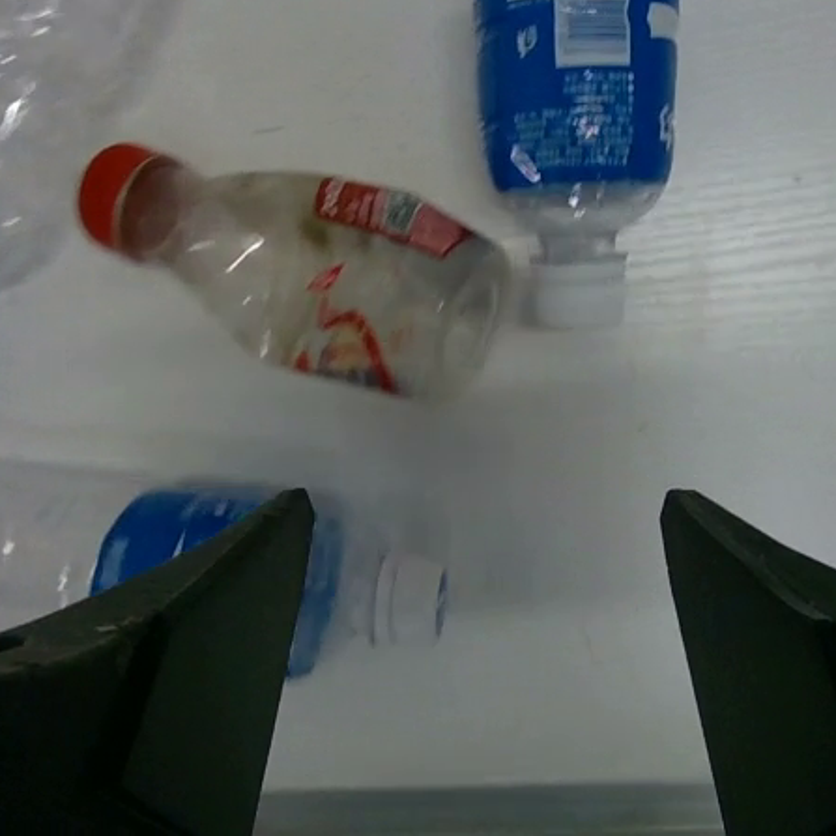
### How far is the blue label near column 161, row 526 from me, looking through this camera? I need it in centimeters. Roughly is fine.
25cm

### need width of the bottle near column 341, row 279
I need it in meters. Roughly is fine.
0.06m

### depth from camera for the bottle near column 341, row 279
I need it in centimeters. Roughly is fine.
24cm

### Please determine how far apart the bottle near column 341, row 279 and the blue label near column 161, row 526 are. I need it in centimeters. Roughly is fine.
10cm

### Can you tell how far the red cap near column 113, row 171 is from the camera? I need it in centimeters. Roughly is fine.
25cm

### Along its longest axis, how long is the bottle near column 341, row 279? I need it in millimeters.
149mm

